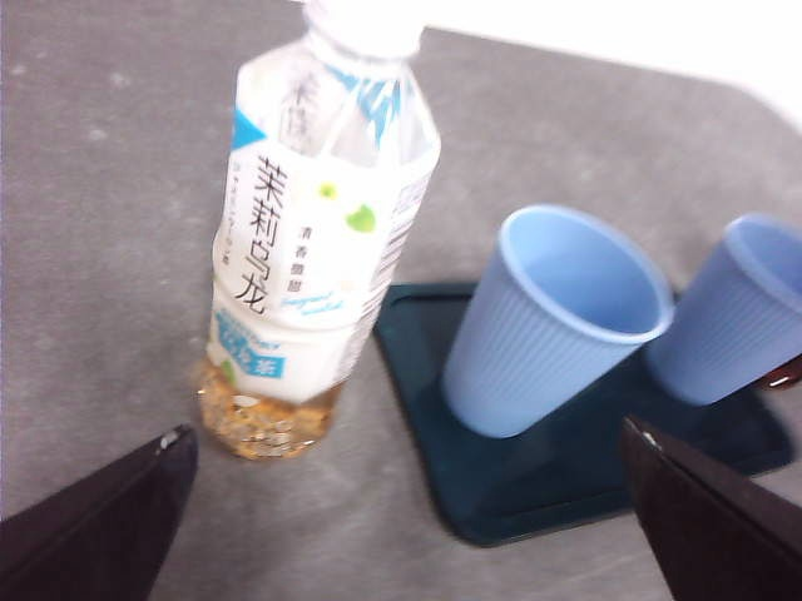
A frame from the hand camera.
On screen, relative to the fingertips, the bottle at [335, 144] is higher.
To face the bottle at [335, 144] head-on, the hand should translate 1in to the left and 2in up.
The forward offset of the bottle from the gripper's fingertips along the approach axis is 2in.
